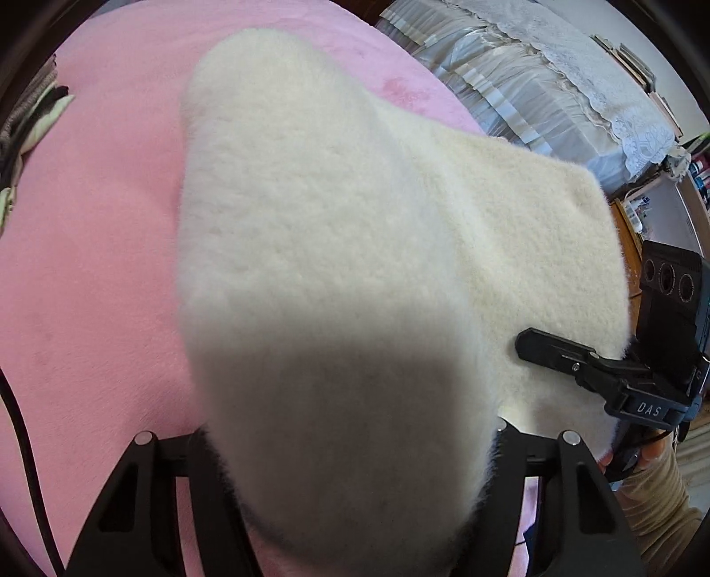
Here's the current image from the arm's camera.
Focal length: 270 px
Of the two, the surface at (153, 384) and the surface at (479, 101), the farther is the surface at (479, 101).
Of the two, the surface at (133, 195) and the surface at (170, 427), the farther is the surface at (133, 195).
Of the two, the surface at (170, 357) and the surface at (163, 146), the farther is the surface at (163, 146).
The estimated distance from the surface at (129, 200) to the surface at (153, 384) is 13.8 centimeters.
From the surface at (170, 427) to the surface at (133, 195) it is 16.9 centimeters.
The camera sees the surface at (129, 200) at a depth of 14.5 centimeters.
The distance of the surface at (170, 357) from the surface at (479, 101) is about 119.9 centimeters.
